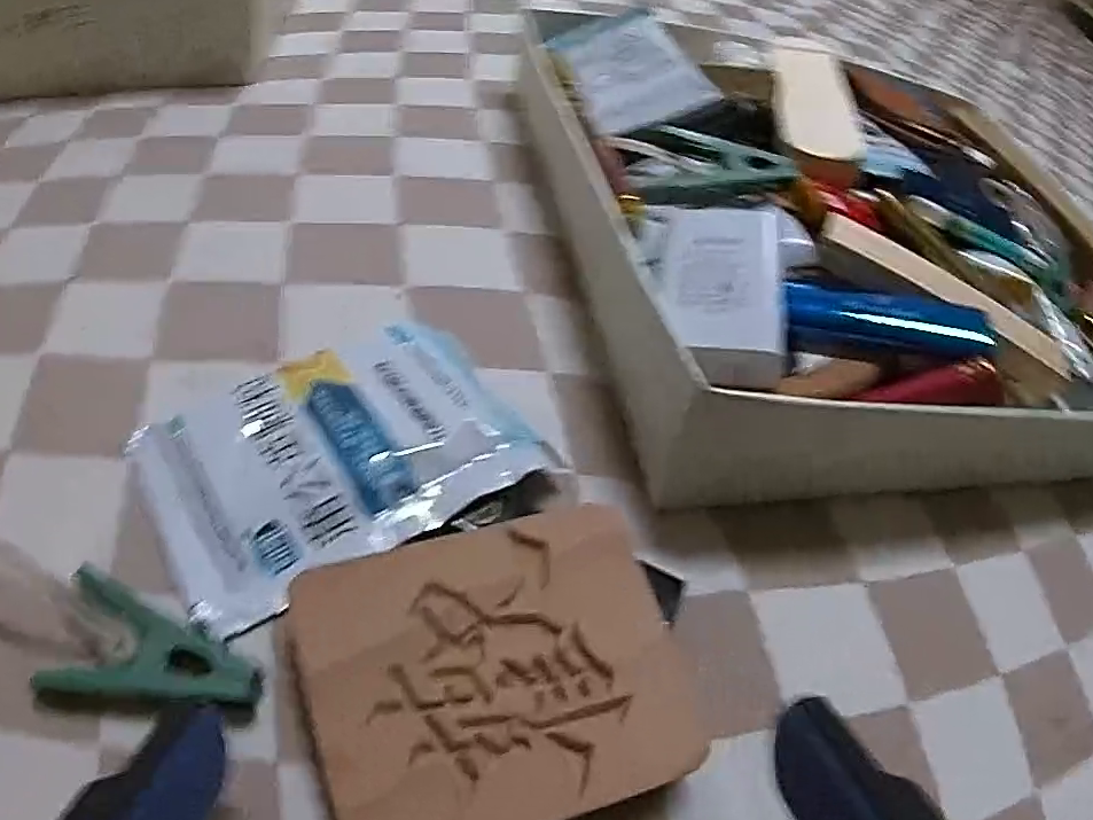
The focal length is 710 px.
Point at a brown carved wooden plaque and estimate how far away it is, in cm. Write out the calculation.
Position in the image: (493, 682)
Endpoints: (310, 736), (671, 626)
Size in pixels = sqrt((671 - 310)^2 + (736 - 626)^2) = 377 px
Real size: about 7.6 cm
Distance from the camera = focal length * real size / size in pixels = 710 * 7.6 / 377 = 14.3 cm
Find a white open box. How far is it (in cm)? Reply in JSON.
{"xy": [668, 366], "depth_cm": 16.2}
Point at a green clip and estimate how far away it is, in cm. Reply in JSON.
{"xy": [146, 670], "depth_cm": 13.0}
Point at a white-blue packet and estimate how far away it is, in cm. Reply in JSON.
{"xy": [329, 459], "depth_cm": 16.7}
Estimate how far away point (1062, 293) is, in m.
0.222
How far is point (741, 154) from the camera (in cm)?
20.4
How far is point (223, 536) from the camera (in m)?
0.157
